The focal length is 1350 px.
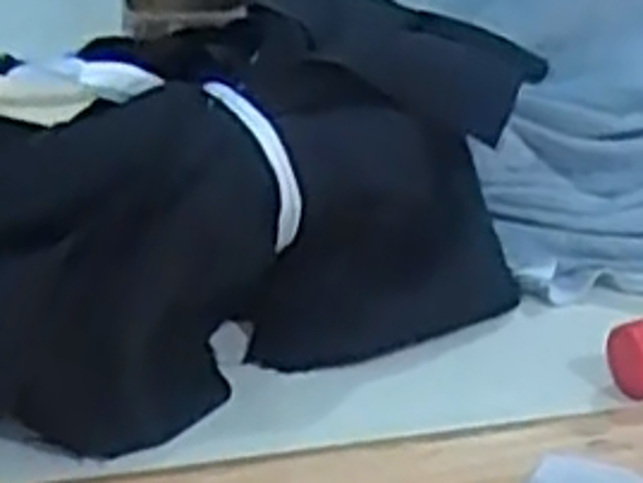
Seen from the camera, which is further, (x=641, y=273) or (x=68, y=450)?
(x=641, y=273)

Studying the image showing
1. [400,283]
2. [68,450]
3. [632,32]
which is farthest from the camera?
[632,32]

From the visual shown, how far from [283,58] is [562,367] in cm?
23.5

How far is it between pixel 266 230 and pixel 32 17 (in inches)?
34.31

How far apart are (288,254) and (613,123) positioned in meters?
0.25

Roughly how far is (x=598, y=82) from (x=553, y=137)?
45 mm

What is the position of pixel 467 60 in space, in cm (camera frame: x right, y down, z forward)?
(8.6, -10.7, 82.5)

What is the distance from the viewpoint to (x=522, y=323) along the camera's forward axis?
0.82m

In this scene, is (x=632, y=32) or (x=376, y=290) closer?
(x=376, y=290)

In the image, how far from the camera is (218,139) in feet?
2.47

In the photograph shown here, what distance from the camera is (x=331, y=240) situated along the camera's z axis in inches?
30.36

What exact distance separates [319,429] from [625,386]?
0.17 meters

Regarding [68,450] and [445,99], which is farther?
[445,99]

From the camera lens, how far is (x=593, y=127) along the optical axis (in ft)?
2.93

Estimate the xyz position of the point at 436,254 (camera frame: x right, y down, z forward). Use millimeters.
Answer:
(66, 8, 794)

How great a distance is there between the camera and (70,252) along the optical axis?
67.0 cm

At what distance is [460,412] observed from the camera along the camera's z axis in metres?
0.72

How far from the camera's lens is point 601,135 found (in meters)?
0.89

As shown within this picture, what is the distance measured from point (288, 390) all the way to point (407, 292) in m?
0.09

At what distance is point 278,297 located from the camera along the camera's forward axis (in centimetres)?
77.7

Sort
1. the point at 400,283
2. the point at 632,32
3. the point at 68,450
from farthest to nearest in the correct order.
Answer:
the point at 632,32
the point at 400,283
the point at 68,450

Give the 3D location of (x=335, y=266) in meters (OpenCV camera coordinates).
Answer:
(0.008, 0.014, 0.774)

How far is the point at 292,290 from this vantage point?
774 mm
